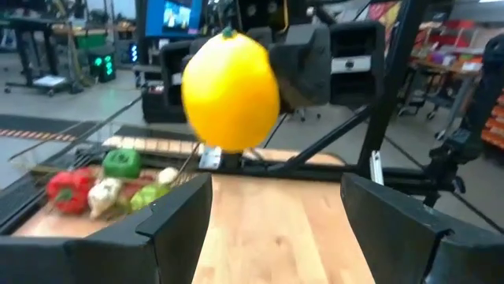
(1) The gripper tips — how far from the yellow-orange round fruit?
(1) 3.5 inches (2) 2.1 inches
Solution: (2)
